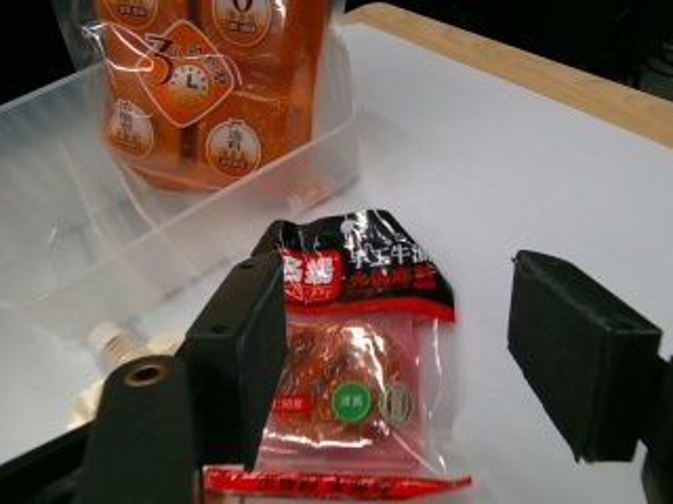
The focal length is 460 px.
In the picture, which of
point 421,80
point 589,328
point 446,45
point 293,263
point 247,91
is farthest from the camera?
point 446,45

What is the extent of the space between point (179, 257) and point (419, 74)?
10.37 inches

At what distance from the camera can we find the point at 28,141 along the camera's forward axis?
311 mm

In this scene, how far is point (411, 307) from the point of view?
0.726ft

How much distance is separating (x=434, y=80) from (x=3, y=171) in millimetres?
326

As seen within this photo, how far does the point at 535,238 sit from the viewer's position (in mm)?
253

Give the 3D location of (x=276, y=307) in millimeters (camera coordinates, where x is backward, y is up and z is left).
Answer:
(-92, -11, 12)

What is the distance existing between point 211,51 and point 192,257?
4.82 inches

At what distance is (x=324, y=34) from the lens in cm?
26.9

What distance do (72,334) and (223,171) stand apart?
0.129 meters

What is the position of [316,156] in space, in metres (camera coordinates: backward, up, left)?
(-0.277, 0.058, 0.012)

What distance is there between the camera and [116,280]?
250mm

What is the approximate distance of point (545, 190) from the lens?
0.902ft

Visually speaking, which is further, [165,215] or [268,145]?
[165,215]

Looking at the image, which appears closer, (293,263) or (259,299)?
(259,299)

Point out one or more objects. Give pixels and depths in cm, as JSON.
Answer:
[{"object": "bin", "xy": [17, 221], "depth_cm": 32.2}, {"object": "orange pack", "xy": [198, 85], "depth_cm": 28.0}, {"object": "packet", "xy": [356, 347], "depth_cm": 20.7}]

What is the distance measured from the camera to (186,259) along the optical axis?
270 mm

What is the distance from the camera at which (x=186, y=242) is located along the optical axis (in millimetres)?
262
